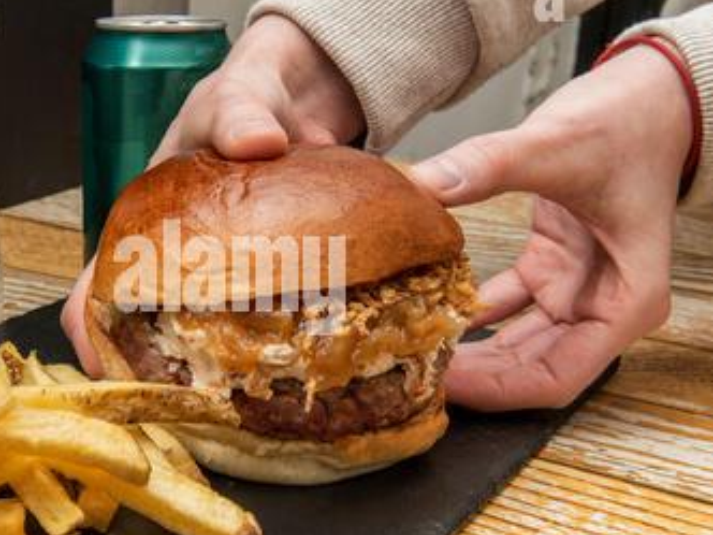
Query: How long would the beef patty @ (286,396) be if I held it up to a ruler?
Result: 4.2 inches
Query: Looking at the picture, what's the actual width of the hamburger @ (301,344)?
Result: 4.9 inches
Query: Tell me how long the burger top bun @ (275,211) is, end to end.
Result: 4.6 inches
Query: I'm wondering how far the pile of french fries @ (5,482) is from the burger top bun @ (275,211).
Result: 5.2 inches
